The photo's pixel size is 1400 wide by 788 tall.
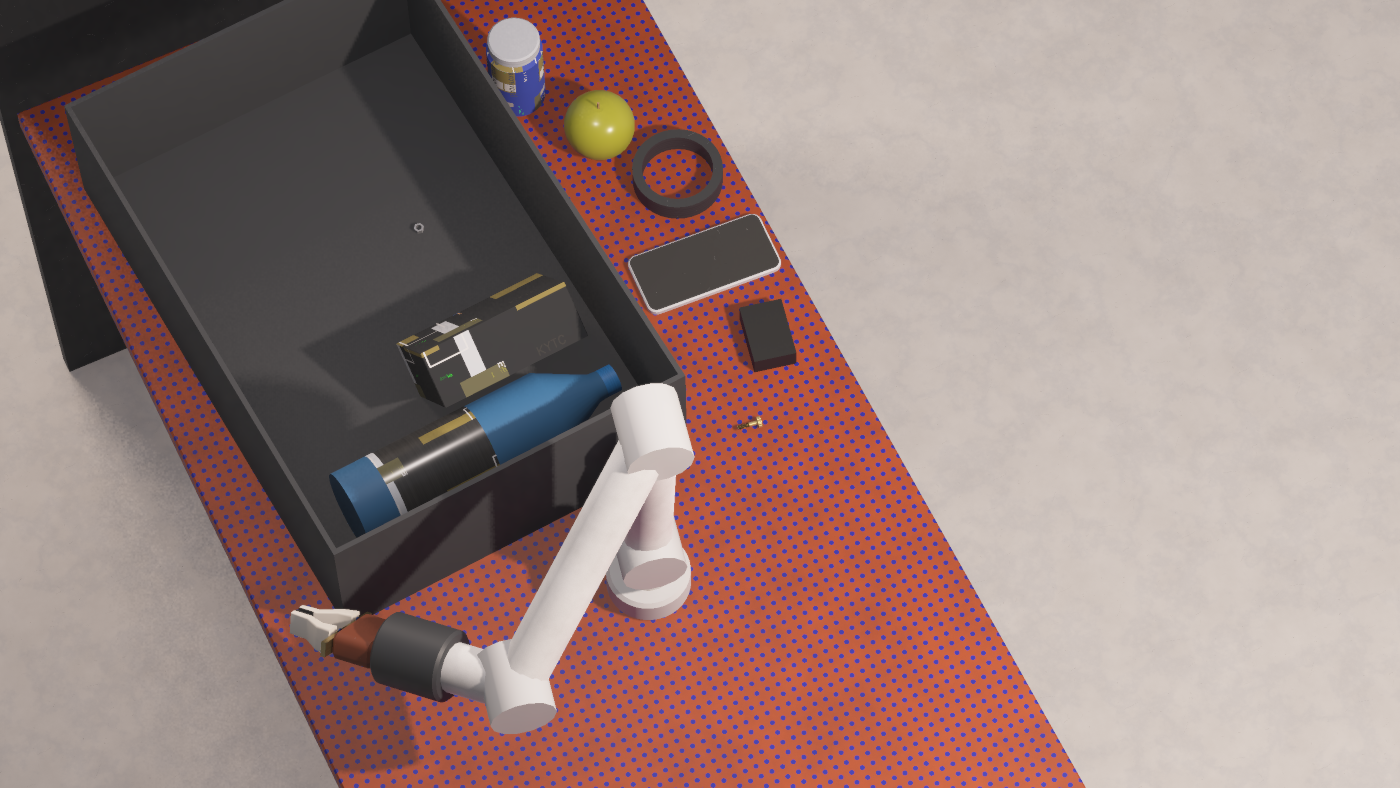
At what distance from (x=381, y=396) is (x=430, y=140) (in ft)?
1.030

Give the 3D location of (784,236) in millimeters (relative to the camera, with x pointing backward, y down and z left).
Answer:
(-5804, -192, -103)

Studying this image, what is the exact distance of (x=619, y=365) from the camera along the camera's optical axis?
4980 millimetres

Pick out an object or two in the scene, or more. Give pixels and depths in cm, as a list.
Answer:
- bottle [466, 444]: 484.0 cm
- phone [704, 264]: 503.0 cm

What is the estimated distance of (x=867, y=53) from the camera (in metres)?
5.926

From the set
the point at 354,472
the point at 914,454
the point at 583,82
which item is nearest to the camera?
the point at 354,472

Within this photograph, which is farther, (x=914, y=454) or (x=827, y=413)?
(x=914, y=454)

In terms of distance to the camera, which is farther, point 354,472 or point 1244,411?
point 1244,411

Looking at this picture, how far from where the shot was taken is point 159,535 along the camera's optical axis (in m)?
5.620

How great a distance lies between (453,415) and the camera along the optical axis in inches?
191.58

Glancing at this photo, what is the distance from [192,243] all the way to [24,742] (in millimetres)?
756

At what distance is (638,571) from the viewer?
15.586ft

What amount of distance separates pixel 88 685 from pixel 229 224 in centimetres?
72.9

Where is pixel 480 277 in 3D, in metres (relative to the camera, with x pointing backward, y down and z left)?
(-5.031, -0.123, 0.232)

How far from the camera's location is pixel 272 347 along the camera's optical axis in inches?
196.57

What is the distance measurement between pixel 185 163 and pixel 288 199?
121 mm

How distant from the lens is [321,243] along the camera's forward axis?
505.1 centimetres

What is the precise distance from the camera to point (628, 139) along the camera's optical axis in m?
5.067
